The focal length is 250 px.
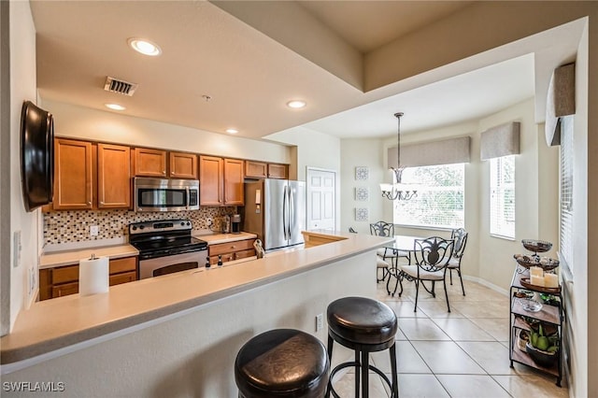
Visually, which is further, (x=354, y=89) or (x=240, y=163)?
(x=240, y=163)

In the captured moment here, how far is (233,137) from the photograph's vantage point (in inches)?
150

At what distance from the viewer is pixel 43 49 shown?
1493 millimetres

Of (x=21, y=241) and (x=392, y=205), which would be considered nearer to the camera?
(x=21, y=241)

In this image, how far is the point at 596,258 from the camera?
1.26 metres

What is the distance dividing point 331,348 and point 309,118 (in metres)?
2.31

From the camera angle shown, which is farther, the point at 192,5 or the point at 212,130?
the point at 212,130

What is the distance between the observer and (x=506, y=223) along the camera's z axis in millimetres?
3727

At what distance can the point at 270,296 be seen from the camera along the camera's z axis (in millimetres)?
1425

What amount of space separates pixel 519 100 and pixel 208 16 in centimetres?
409

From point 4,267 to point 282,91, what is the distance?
6.28ft

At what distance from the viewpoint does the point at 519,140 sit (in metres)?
3.48

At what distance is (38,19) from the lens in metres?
1.23

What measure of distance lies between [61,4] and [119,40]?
279 millimetres

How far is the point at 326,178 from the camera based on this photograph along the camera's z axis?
4973 mm

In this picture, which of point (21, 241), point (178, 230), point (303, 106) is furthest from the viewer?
point (178, 230)

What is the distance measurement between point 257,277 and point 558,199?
11.9 ft

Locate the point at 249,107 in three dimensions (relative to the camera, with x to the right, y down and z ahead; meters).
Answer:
(-0.50, -0.94, 2.53)

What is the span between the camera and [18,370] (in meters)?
0.72

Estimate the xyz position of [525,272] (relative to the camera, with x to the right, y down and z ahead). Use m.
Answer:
(2.19, 0.71, 2.38)

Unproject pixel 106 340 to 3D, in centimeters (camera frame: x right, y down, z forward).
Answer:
(-68, 50, 87)

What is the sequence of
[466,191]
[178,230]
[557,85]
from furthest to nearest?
1. [466,191]
2. [178,230]
3. [557,85]

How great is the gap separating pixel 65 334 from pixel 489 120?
5237mm
